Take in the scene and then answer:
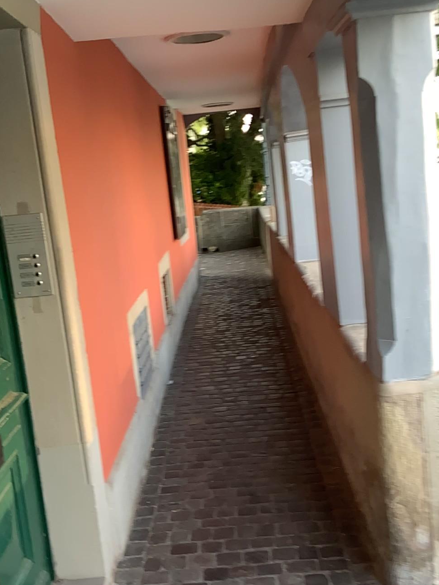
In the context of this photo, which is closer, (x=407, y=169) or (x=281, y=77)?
(x=407, y=169)

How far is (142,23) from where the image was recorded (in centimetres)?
290

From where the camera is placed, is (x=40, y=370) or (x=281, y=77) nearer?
(x=40, y=370)

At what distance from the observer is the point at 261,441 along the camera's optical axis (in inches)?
152

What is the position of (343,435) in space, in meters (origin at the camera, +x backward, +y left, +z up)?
(-3.38, -0.58, -0.67)

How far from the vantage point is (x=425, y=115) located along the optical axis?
7.18ft

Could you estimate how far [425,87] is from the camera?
2.18 meters

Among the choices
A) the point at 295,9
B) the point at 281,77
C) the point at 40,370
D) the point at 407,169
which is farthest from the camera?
the point at 281,77

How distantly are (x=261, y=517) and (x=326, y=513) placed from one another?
28cm

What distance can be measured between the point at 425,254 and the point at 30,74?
1.37 m

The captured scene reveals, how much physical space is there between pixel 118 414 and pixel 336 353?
1.06 meters

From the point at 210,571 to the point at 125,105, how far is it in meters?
3.01

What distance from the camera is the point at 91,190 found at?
3067 mm

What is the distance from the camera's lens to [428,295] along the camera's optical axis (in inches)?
89.0

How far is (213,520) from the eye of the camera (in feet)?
9.95

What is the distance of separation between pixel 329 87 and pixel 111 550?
2.09 m

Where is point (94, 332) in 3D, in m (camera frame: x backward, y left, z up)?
(-2.91, 0.50, -0.16)

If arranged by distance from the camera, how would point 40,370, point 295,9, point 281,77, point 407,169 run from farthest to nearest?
point 281,77, point 295,9, point 40,370, point 407,169

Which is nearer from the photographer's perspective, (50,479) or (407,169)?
(407,169)

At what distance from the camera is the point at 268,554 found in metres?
2.74

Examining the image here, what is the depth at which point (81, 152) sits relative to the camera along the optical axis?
9.65 ft

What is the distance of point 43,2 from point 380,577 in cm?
226

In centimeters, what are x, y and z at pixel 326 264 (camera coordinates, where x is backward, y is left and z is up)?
(-327, -48, 12)
